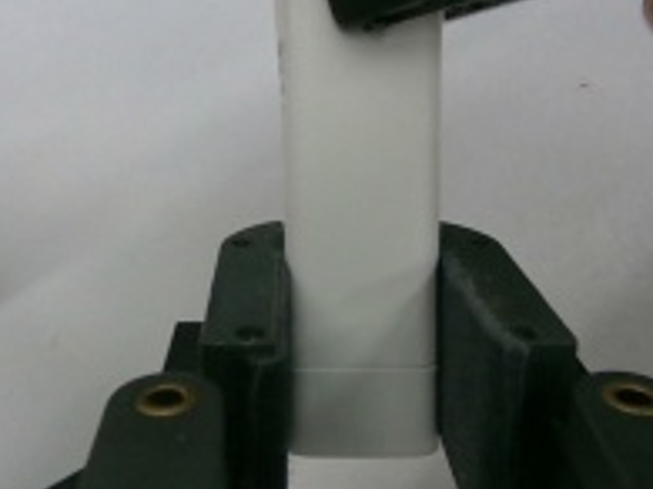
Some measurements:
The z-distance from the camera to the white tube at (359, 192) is 8.2 cm.
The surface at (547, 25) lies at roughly 30.9 cm from the camera.
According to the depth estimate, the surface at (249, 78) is 27.3 cm from the camera.
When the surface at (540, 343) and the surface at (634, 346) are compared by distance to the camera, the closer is the surface at (540, 343).
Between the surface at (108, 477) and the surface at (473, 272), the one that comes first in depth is the surface at (108, 477).
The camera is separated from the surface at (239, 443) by 7.1 cm.
